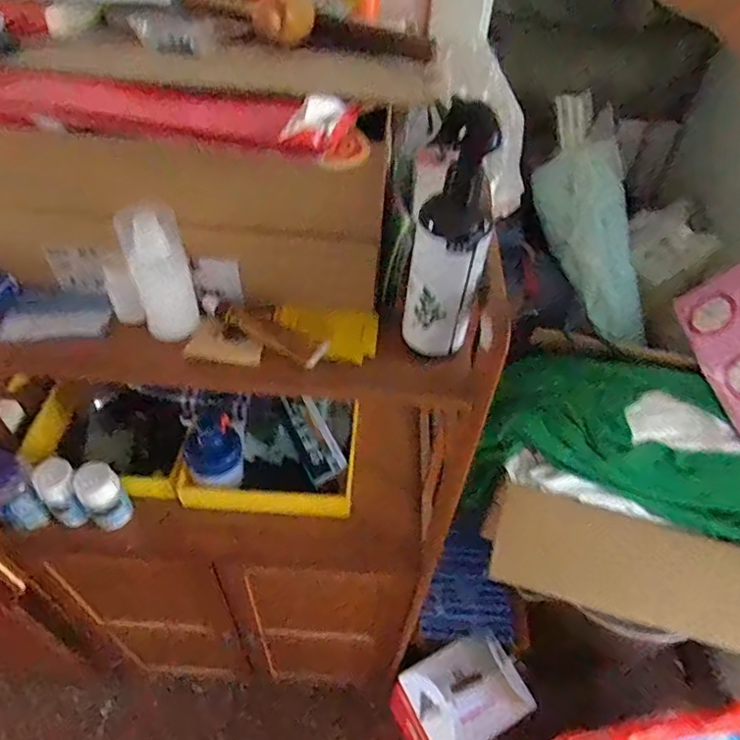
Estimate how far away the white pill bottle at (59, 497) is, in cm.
71.4
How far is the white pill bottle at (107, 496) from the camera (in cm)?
72.2
